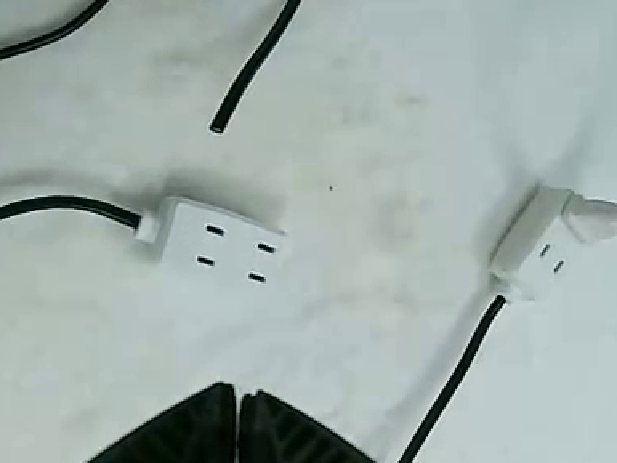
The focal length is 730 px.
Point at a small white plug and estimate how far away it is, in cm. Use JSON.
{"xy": [560, 221], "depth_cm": 30.9}
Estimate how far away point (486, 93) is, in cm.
31.0
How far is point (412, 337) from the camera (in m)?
0.323
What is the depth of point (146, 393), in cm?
28.3
